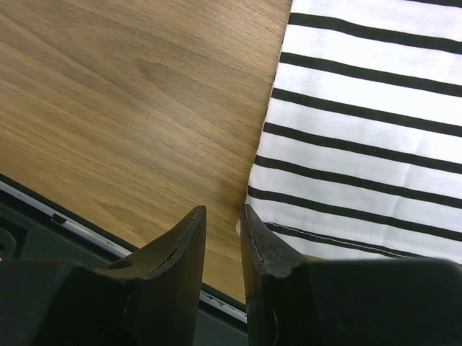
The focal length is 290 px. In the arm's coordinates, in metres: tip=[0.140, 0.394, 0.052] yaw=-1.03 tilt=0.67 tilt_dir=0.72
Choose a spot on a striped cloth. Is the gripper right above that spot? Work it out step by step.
Striped cloth: at (356, 172)
Spot straight below the gripper: (230, 197)
Gap right in the image ≈ 0.073 m
Gap up in the image ≈ 0.016 m
Image right, in the arm's axes = (cos(yaw), sin(yaw)) = (cos(-1.03), sin(-1.03)) = (0.515, -0.857)
Image up, in the arm's axes = (-sin(yaw), cos(yaw)) = (0.857, 0.515)
Move = gap right · image right + gap up · image up = 0.073 · (0.515, -0.857) + 0.016 · (0.857, 0.515) = (0.051, -0.054) m
New position = tip + move = (0.140, 0.394) + (0.051, -0.054) = (0.191, 0.340) m
Length of the move = √(0.051² + (-0.054)²) = 0.074 m
Lined up (within 0.02 m)? 0.074 ≥ 0.02, so no
